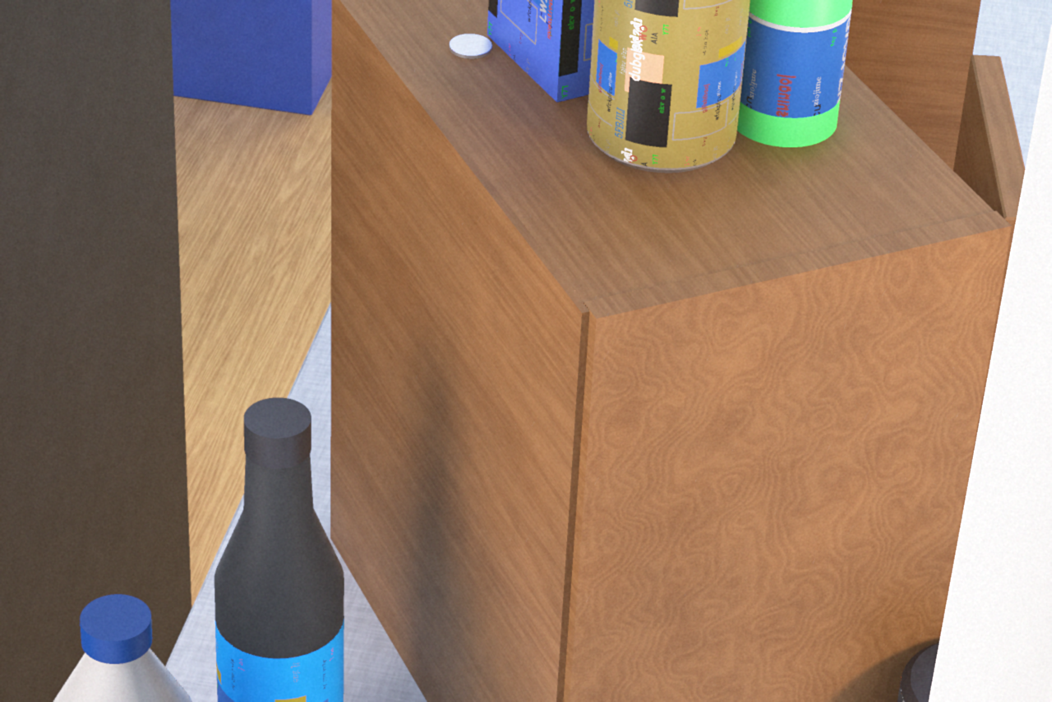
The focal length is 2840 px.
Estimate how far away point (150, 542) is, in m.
2.526
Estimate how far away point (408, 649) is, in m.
1.462
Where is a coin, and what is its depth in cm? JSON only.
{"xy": [470, 46], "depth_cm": 131.1}
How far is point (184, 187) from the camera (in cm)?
350.4
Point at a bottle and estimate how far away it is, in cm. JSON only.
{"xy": [279, 574], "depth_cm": 128.2}
